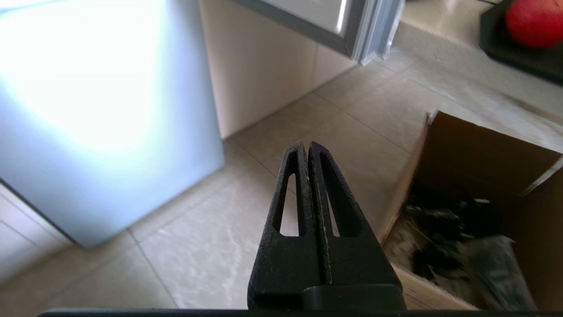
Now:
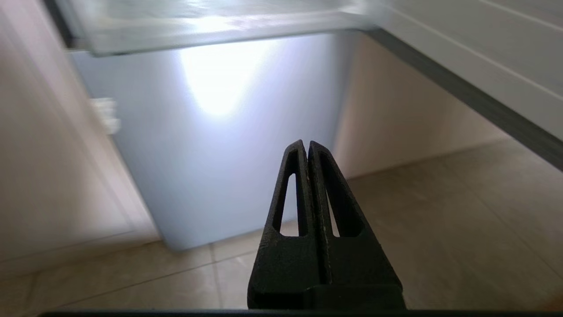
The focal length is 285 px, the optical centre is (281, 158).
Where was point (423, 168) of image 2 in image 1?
[303, 103]
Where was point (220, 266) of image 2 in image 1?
[144, 244]
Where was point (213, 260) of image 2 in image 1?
[136, 242]
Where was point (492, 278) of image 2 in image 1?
[368, 171]
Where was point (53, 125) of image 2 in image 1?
out of view
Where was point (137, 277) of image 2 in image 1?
[57, 288]
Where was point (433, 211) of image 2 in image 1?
[318, 136]
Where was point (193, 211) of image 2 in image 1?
[94, 201]
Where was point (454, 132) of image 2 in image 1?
[317, 66]
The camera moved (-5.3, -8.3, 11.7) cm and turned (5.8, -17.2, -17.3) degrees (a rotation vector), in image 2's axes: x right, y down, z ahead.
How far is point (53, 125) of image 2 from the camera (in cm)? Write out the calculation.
In image 1: out of view, so can't triangulate
Estimated depth ≈ 69.7 cm
